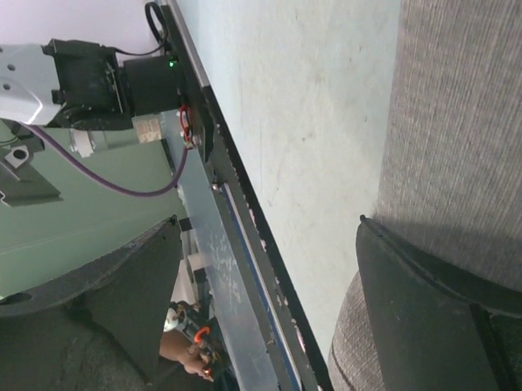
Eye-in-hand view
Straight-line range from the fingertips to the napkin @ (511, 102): 94 millimetres.
